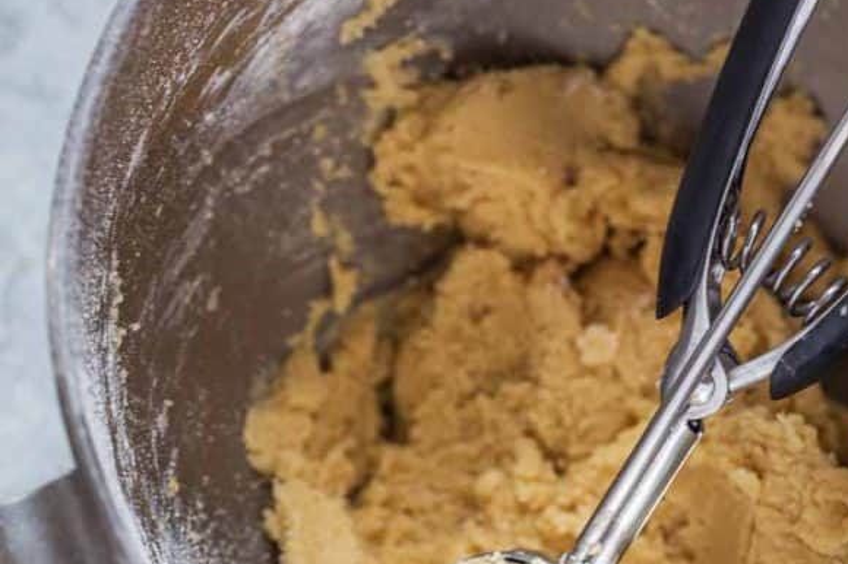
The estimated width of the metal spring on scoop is 12 millimeters.
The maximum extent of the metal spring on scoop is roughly 25 millimeters.
